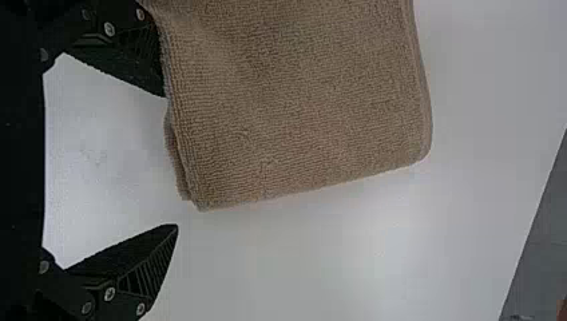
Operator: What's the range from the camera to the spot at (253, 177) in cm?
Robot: 19.4 cm
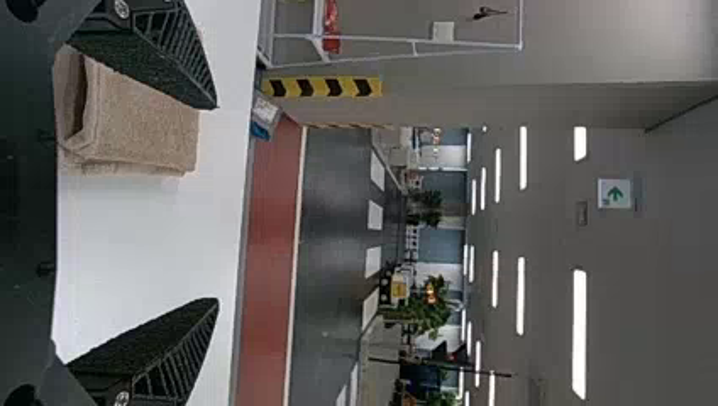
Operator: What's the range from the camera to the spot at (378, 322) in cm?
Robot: 834.3 cm
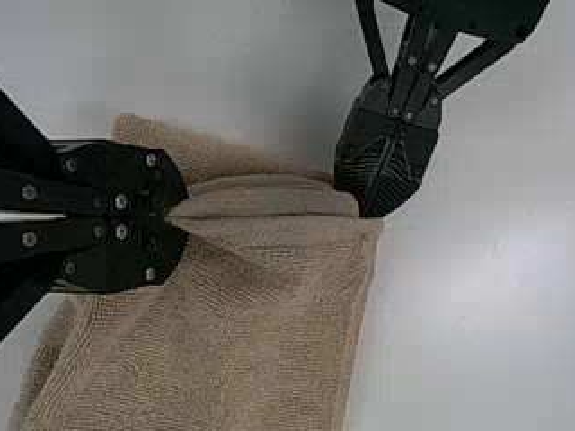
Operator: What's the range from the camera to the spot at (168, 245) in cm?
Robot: 19.2 cm
